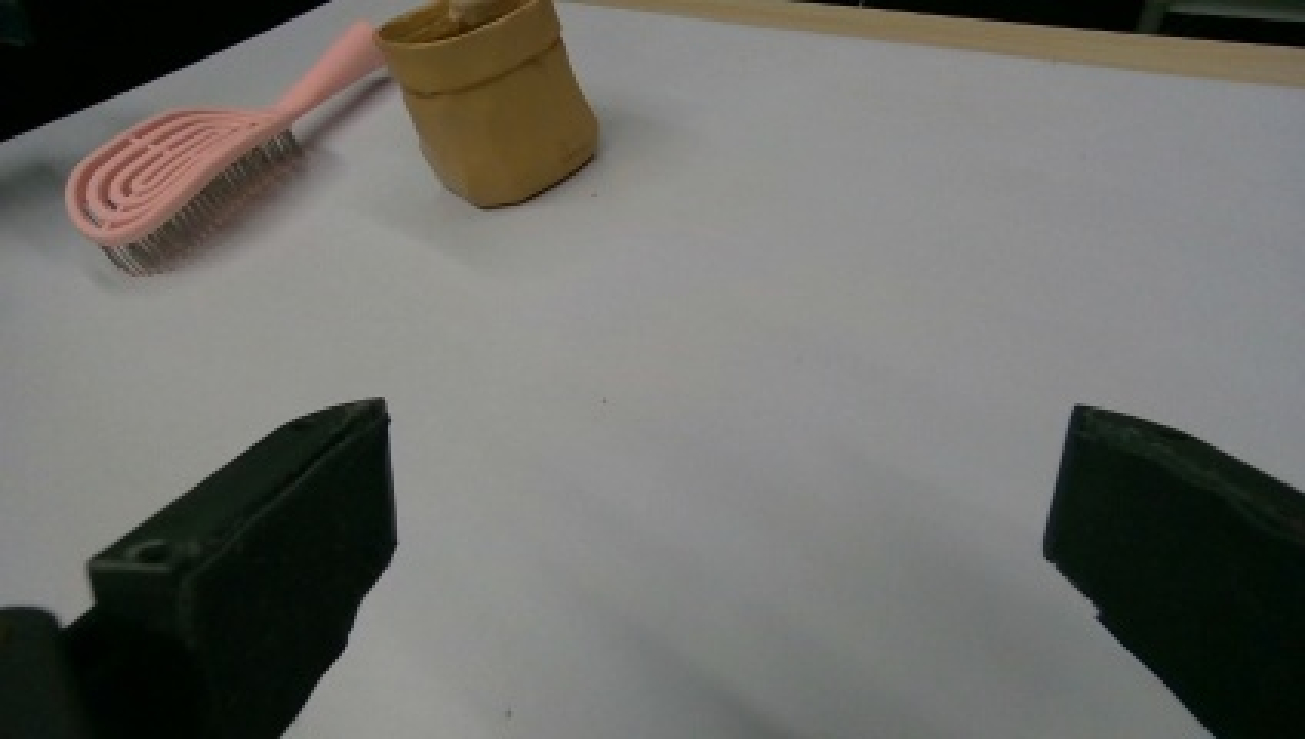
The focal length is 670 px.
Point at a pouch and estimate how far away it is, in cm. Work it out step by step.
Location: (490, 103)
Opposite edges: (416, 126), (570, 65)
Size in the image = √((570 − 416)² + (126 − 65)²) = 166 px
True size ≈ 7.3 cm
Depth = focal length × true size ÷ size in the image = 670 × 7.3 ÷ 166 = 29.5 cm
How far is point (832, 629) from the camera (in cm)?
15.9
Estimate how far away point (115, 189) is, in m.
0.321
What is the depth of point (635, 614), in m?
0.170
